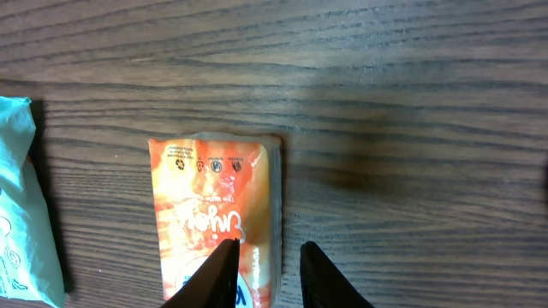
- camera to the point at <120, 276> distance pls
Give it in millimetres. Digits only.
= 159
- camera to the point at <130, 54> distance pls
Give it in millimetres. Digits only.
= 134
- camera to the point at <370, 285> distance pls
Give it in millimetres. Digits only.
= 127
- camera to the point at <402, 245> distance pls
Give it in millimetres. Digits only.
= 121
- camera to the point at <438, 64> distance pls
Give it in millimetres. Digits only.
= 106
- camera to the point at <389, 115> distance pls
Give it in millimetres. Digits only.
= 113
